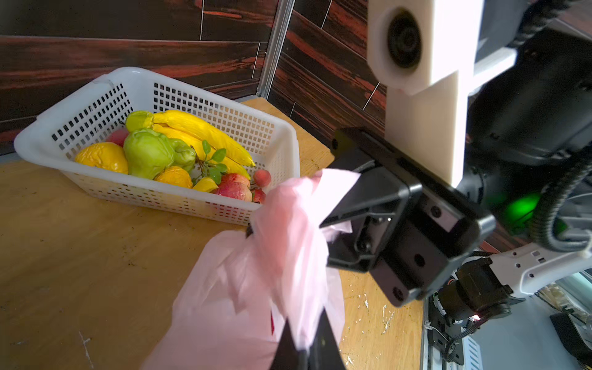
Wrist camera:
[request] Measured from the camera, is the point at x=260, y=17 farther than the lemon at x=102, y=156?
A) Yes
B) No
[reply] A
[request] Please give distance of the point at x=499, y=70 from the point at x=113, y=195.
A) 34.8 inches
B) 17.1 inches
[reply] B
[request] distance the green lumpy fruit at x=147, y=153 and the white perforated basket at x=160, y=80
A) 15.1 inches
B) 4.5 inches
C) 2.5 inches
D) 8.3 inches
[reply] D
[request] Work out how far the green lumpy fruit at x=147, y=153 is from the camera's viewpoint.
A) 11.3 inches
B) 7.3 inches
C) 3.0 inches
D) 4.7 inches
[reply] A
